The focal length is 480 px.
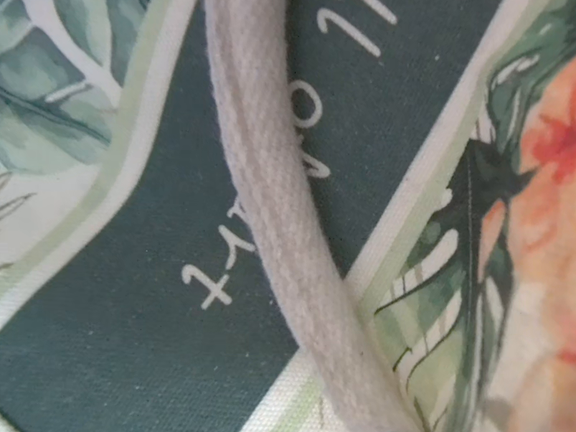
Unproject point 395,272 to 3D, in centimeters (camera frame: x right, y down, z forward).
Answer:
(2.7, 1.3, 11.7)

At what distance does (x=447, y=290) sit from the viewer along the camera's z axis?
109 mm

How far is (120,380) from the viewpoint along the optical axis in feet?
0.466

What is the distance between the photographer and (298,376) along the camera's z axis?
13.0 cm

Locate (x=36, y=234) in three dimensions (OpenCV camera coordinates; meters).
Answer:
(-0.062, 0.004, 0.152)

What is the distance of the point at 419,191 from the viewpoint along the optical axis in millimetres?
112

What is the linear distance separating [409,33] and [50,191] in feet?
0.338

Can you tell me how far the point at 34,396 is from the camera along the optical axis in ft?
0.491

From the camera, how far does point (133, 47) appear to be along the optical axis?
0.144m

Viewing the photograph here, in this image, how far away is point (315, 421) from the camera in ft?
0.418

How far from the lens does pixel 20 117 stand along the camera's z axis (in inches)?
6.05

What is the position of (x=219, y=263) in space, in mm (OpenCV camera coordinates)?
(-15, 11, 135)

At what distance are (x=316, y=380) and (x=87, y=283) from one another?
0.064 metres

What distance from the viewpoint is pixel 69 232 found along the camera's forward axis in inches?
5.85
